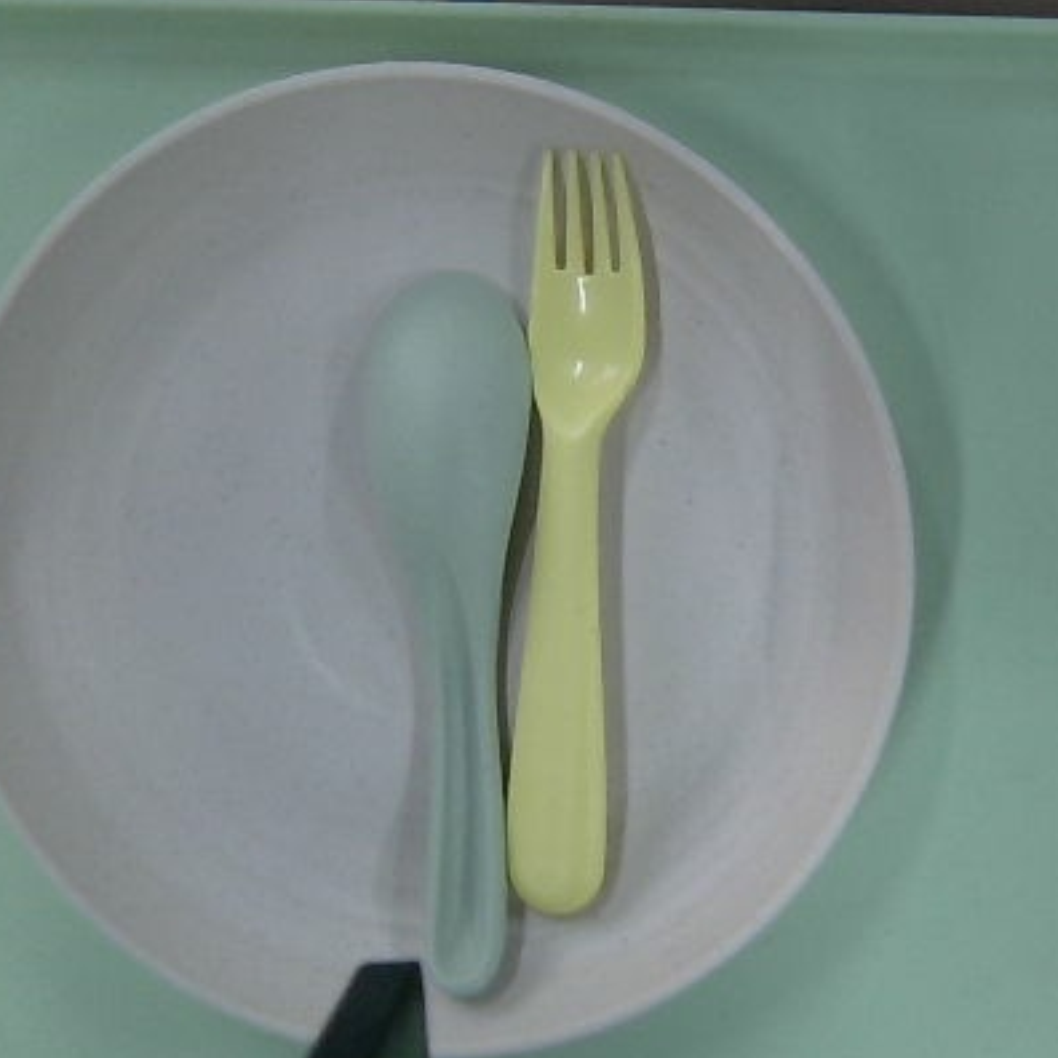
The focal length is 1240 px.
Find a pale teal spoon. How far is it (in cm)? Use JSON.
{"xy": [444, 375], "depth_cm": 26.8}
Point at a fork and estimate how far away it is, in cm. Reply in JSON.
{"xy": [589, 265], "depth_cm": 26.2}
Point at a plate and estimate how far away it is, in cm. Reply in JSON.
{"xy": [172, 629], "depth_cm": 27.7}
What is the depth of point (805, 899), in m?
0.278
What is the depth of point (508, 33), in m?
0.266
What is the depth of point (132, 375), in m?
0.266
